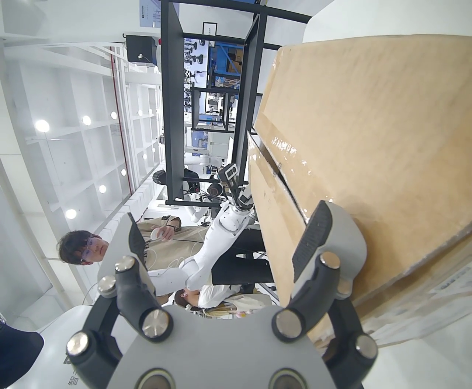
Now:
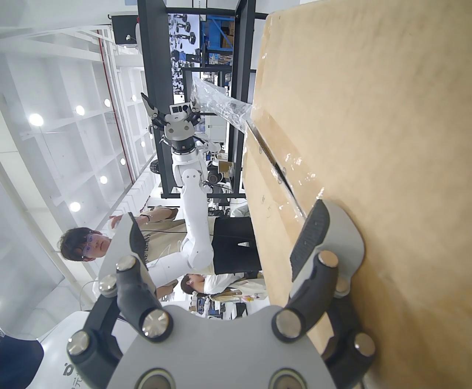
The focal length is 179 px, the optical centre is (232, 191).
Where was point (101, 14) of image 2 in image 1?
[117, 32]
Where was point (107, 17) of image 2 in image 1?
[121, 36]
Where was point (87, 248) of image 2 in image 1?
[87, 251]
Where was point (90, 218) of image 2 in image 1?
[85, 226]
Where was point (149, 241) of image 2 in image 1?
[149, 248]
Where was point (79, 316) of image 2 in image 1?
[82, 309]
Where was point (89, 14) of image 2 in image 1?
[105, 32]
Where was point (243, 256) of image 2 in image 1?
[241, 267]
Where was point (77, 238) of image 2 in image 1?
[77, 241]
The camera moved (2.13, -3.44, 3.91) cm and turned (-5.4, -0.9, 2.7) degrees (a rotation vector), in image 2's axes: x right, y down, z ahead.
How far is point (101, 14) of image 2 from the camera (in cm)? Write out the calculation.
Same point in image 1: (117, 32)
Lens distortion: too large to triangulate
Depth ≈ 239.5 cm
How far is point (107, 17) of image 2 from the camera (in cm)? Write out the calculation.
Same point in image 1: (121, 36)
Lens distortion: too large to triangulate
Depth ≈ 243.3 cm
